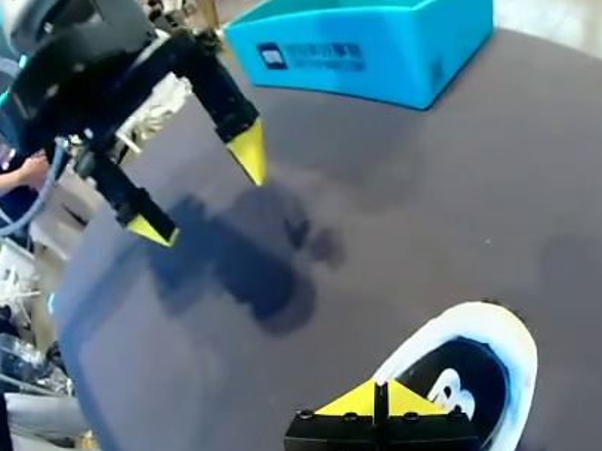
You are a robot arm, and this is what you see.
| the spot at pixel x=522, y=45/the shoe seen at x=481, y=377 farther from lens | spot at pixel x=522, y=45 |
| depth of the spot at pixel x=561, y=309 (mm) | 178 |
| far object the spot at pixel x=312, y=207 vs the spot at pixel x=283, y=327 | spot at pixel x=312, y=207 |
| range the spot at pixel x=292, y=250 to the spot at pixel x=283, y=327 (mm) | 79 |
